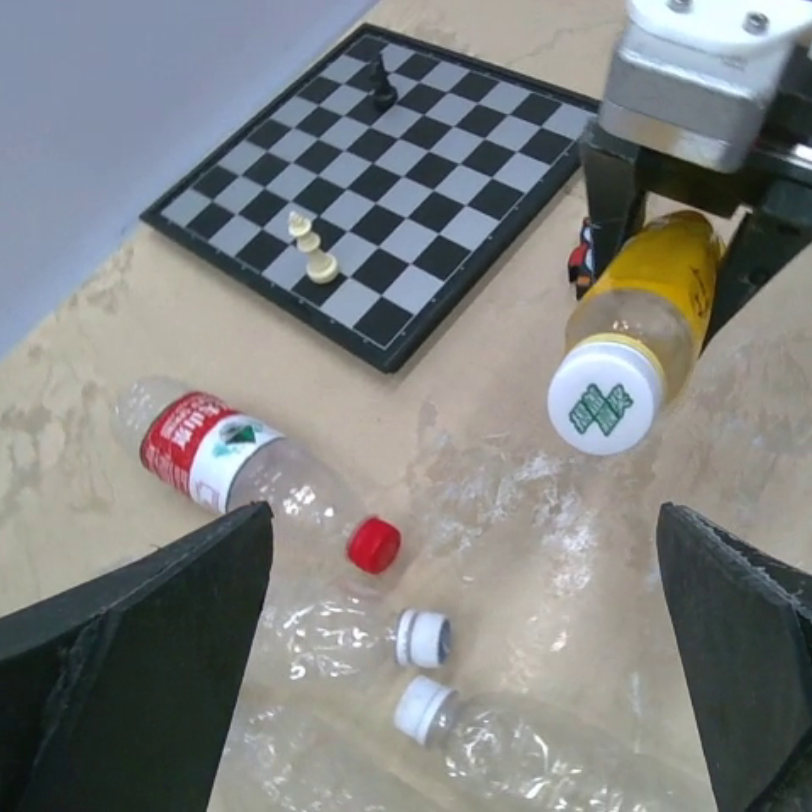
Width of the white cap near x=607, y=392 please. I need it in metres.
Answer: 0.029
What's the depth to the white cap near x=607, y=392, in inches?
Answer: 6.9
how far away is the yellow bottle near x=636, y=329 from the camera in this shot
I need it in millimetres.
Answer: 195
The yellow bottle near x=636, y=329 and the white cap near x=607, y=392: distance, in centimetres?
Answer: 2.9
